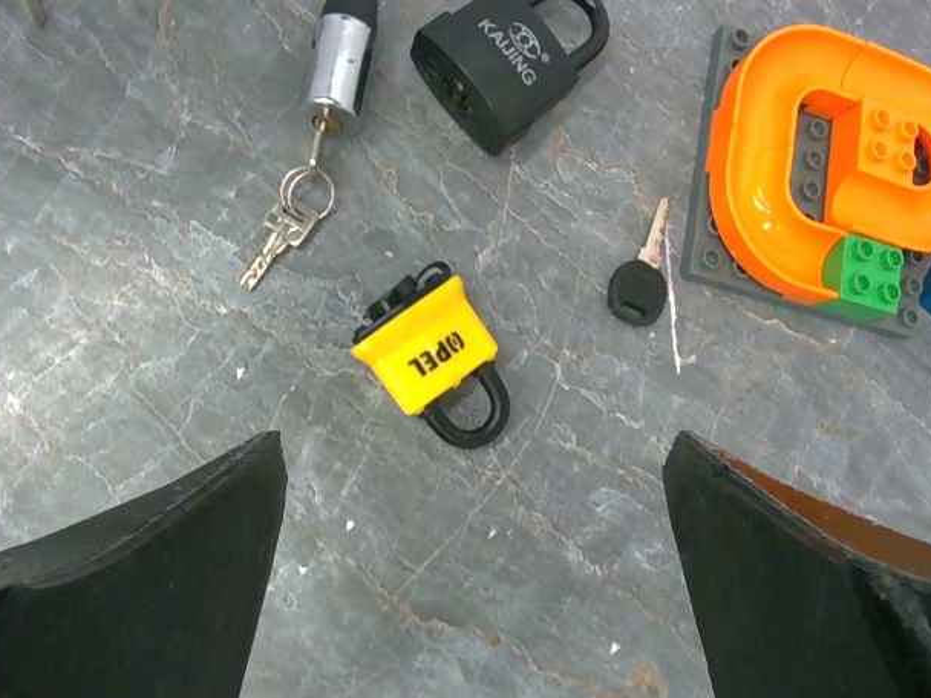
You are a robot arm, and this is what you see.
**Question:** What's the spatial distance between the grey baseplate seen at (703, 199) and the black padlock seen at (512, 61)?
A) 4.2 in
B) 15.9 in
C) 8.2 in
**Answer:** A) 4.2 in

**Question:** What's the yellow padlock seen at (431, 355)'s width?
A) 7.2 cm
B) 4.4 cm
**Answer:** B) 4.4 cm

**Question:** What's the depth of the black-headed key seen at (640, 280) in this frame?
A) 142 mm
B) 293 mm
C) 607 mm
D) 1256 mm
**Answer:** B) 293 mm

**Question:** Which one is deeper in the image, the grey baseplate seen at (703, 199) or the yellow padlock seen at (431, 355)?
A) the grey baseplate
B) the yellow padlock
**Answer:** A) the grey baseplate

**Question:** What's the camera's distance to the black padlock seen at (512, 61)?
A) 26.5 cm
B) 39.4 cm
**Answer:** A) 26.5 cm

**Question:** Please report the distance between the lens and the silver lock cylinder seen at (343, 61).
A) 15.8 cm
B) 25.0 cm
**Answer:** B) 25.0 cm

